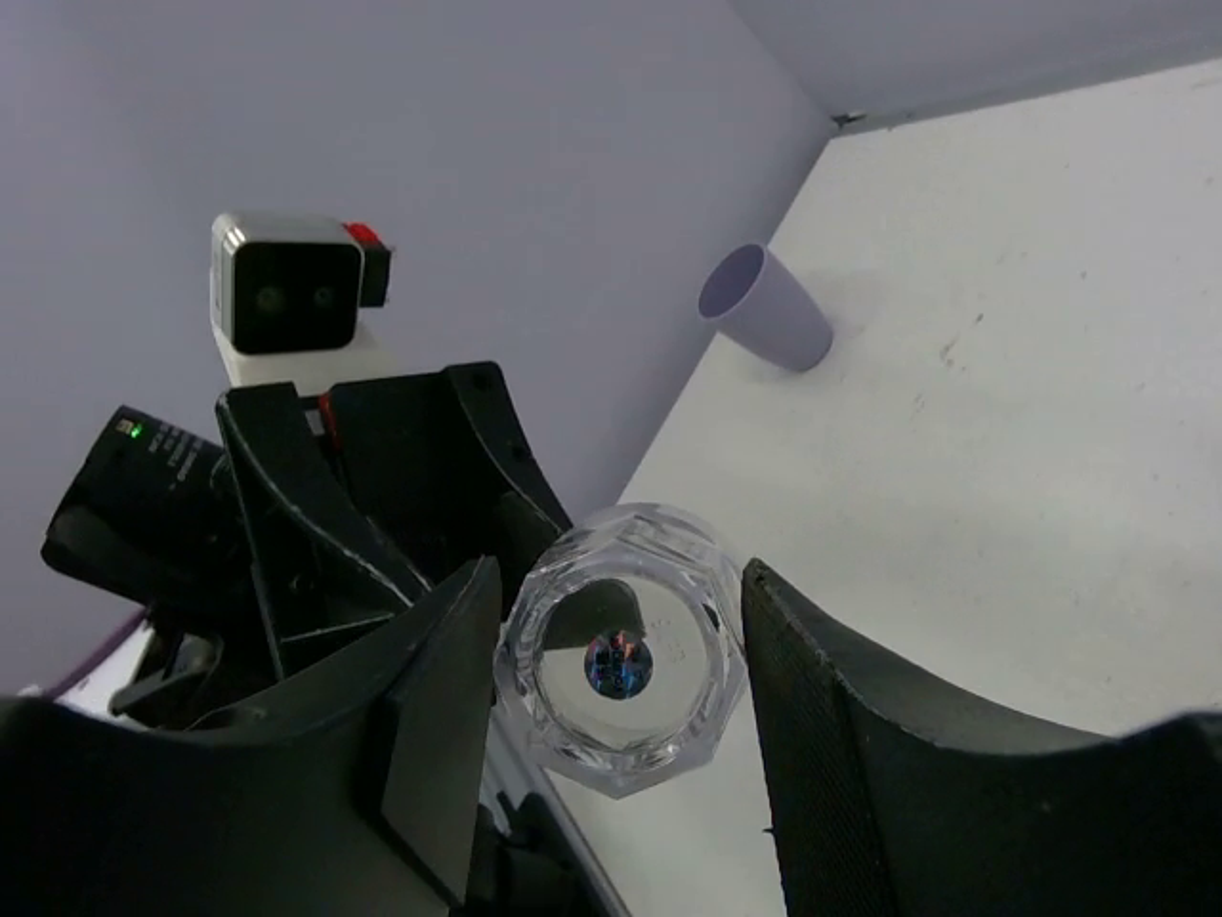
From this vantage point, how far off is the cup at (753, 300), in mm? Answer: 589 millimeters
gripper aperture needed for the cup at (753, 300), in mm? Answer: 67 millimeters
Determine the length of the cup at (753, 300). Answer in mm. Answer: 119 millimeters
